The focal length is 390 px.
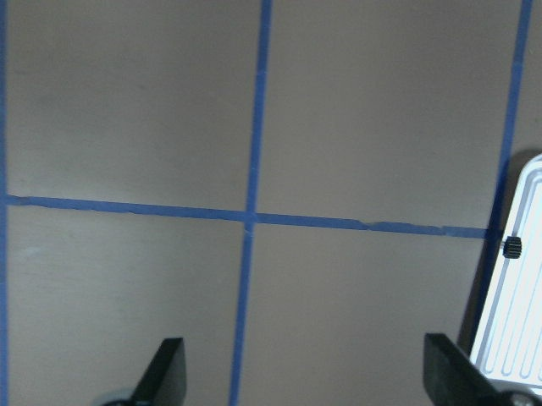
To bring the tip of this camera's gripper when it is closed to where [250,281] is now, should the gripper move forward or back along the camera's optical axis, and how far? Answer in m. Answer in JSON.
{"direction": "forward", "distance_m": 0.231}

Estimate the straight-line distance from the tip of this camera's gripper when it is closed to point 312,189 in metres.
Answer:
0.230

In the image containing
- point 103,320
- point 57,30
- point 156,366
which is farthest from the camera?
point 103,320

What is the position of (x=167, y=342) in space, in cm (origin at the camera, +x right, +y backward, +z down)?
(-3.8, -14.1, 5.0)

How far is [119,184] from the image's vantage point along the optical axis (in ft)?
1.233

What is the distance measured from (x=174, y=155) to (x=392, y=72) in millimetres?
216

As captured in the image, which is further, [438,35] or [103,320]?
[103,320]

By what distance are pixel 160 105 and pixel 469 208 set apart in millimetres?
311

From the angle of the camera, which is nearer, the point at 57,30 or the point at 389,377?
the point at 57,30

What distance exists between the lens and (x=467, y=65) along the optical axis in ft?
1.185

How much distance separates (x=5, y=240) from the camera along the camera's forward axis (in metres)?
0.383

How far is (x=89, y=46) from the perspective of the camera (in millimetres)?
356

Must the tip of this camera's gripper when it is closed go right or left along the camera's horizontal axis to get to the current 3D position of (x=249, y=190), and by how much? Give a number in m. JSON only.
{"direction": "left", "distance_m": 0.034}

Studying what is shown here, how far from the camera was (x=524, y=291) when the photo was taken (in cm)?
39.3

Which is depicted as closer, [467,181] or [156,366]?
[156,366]

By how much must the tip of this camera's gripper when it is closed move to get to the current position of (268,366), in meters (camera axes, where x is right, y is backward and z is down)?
(-0.016, -0.246, 0.111)

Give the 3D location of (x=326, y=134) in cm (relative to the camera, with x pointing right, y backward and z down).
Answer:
(5.0, -37.0, -6.5)

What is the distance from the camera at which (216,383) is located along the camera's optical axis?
40.8 cm

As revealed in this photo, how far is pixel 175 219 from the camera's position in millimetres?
381

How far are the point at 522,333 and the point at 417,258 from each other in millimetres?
138

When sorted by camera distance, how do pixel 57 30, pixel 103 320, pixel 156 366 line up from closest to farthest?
1. pixel 156 366
2. pixel 57 30
3. pixel 103 320

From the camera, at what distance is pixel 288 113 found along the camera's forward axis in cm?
36.7

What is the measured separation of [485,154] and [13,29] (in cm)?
45.1

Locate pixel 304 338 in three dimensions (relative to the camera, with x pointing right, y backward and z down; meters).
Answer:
(0.032, -0.401, 0.138)

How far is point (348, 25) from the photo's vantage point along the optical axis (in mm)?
355

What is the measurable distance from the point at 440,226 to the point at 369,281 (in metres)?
0.088

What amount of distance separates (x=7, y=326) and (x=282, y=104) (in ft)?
1.162
